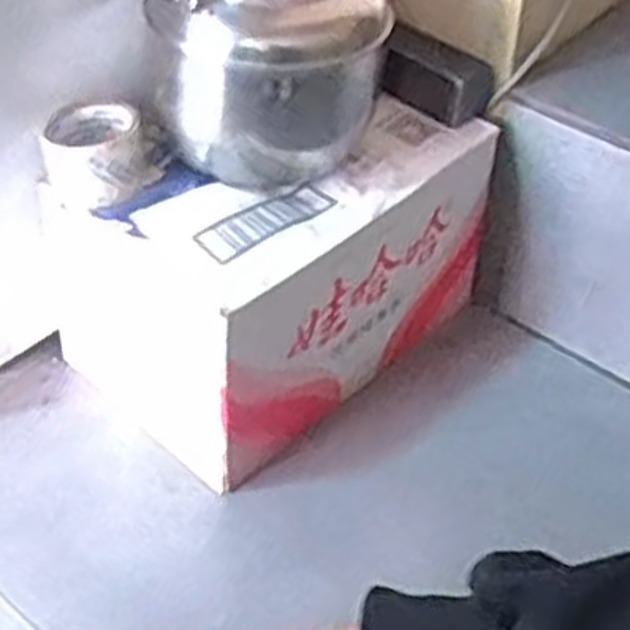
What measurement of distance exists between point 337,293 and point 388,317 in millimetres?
120

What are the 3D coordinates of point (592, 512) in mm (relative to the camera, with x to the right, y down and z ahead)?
(272, 194, 1111)

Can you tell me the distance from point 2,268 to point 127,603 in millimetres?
342

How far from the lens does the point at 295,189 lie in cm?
103.4

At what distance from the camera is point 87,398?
113.3 cm

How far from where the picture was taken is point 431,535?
1071mm

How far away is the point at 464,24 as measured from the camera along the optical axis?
1214mm

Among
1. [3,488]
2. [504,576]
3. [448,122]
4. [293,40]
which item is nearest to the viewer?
[504,576]

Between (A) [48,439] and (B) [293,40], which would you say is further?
(A) [48,439]

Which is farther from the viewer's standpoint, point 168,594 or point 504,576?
point 168,594

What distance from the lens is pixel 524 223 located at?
3.952 feet

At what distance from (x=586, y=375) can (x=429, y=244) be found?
0.250 m

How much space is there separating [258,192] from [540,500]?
1.368ft

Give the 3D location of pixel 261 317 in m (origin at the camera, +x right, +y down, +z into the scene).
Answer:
(-0.046, 0.002, 0.959)

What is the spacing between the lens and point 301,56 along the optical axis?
95.9 cm

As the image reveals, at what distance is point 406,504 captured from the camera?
108.8 centimetres

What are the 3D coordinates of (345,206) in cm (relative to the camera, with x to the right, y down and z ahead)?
(2.8, -10.2, 104.1)

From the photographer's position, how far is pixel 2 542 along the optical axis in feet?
3.335

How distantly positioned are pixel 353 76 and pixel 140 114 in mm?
205

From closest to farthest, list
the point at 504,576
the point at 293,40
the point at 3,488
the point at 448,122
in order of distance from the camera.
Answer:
the point at 504,576 < the point at 293,40 < the point at 3,488 < the point at 448,122

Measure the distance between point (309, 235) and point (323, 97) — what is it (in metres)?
0.124

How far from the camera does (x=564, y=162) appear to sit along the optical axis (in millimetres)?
1148

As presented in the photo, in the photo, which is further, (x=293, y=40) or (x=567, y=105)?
(x=567, y=105)
